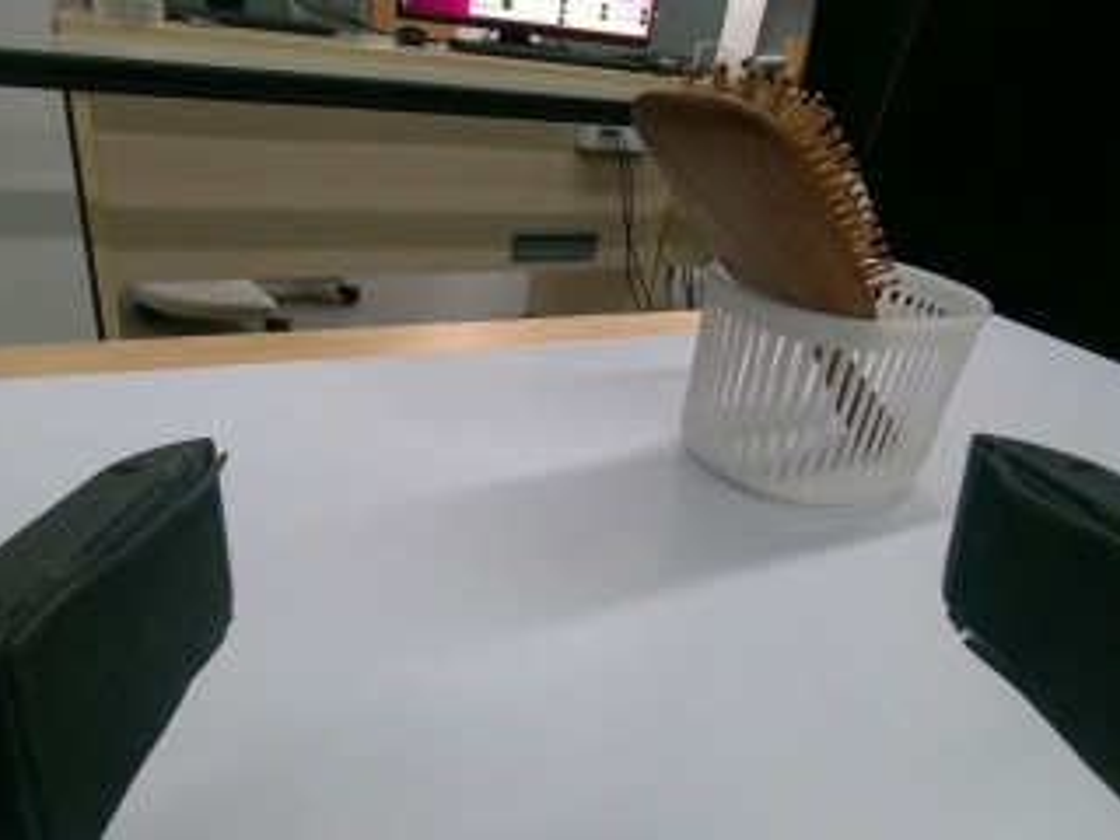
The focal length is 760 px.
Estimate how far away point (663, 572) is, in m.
0.300
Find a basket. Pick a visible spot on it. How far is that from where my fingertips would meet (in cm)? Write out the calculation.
Where the fingertips would meet: at (569, 470), depth ≈ 11.4 cm
Basket: at (820, 390), depth ≈ 32.2 cm
Ahead = object depth − fingertip depth = 32.2 − 11.4 = 20.8 cm
Right of the fingertips ≈ 12.4 cm
Down from the fingertips ≈ -2.0 cm
Distance = √(ahead² + right² + down²) = √(20.8² + 12.4² + (-2.0)²) = 24.3 cm
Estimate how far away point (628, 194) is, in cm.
166.0
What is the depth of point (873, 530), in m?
0.346
